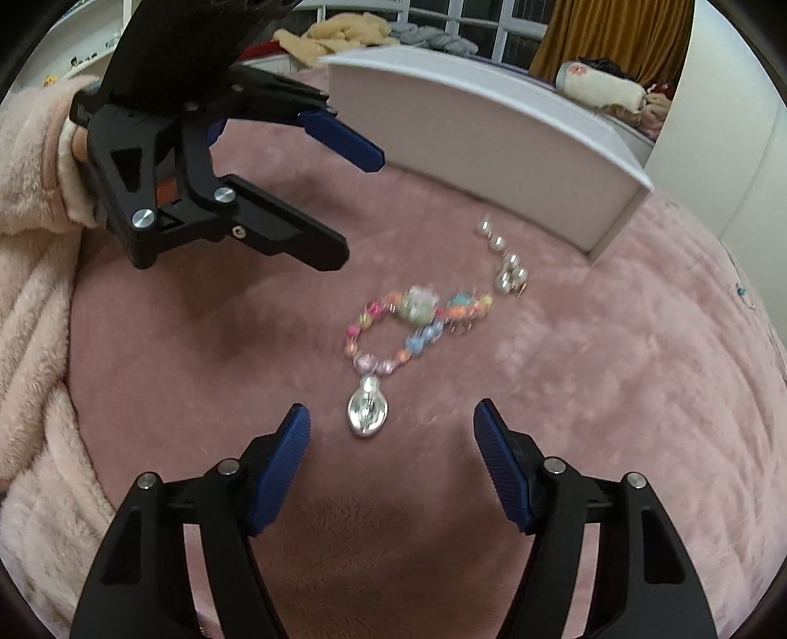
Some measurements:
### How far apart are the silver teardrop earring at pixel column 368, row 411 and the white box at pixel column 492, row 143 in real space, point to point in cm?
21.3 cm

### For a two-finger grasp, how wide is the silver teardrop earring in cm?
2.0 cm

